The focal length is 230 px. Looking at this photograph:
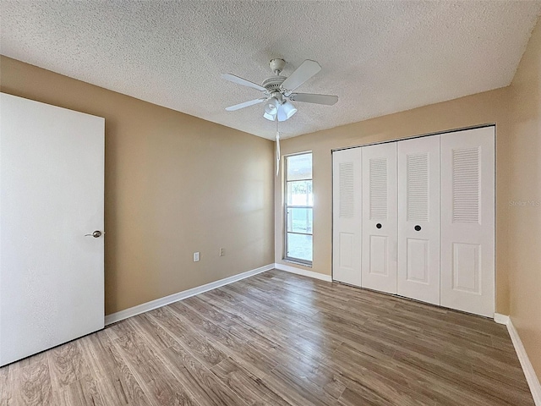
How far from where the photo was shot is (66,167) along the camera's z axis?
82.0 inches

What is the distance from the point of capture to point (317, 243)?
389 centimetres

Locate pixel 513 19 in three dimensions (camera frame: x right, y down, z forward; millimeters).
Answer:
(1559, -1180, 1462)

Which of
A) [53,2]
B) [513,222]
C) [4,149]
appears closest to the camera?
[53,2]

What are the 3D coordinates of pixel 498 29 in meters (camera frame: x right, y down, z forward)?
(1.55, -1.18, 1.55)

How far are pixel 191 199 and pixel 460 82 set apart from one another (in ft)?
10.9

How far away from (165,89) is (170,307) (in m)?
2.53

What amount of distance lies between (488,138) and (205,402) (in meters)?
3.57

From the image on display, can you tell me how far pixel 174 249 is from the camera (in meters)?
3.00

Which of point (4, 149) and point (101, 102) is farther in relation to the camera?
point (101, 102)

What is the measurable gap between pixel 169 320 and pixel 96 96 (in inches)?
98.5

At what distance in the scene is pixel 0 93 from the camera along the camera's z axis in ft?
5.78

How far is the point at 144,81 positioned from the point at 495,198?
3857 mm

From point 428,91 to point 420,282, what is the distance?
7.43 ft

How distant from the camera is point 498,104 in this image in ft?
7.89

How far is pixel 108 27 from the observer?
1571 mm

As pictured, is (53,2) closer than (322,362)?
Yes

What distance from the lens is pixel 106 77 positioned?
220 cm

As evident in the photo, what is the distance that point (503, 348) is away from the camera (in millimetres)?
1973

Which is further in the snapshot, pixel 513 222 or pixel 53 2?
pixel 513 222

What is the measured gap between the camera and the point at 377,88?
2.38 metres

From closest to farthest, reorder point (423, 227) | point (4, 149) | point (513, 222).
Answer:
point (4, 149) → point (513, 222) → point (423, 227)

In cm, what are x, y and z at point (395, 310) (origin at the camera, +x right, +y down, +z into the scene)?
(147, 127, 269)
